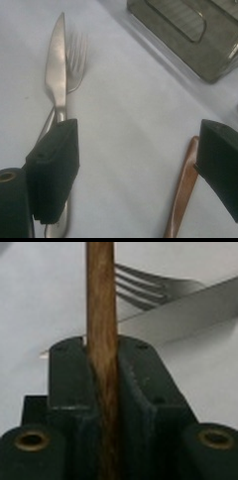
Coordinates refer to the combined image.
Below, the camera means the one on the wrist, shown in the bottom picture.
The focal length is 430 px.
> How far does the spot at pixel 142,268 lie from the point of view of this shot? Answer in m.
Approx. 0.228 m.
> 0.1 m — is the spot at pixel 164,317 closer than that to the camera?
No.
